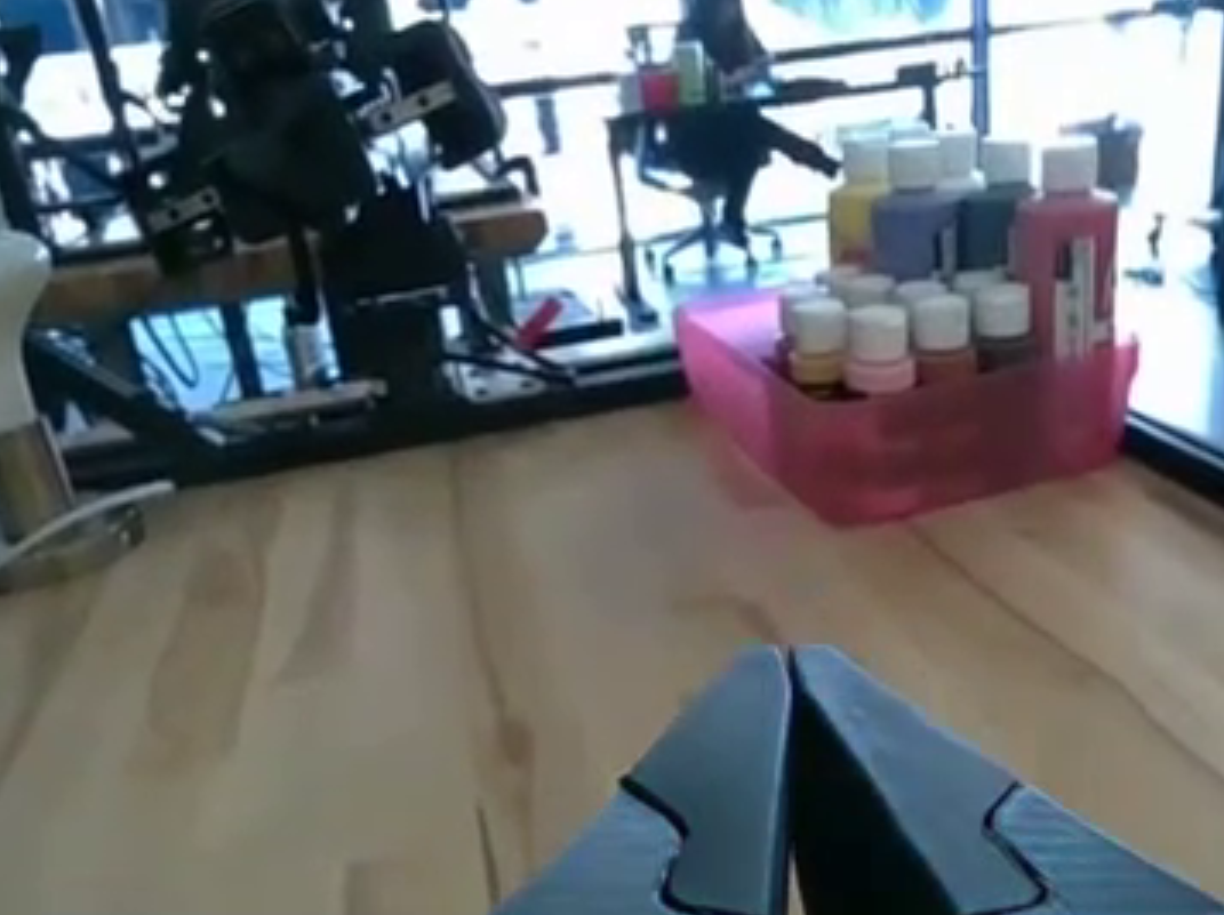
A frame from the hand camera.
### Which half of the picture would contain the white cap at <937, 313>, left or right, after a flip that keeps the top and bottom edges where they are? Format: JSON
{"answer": "left"}

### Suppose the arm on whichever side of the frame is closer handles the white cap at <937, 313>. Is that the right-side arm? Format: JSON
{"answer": "yes"}

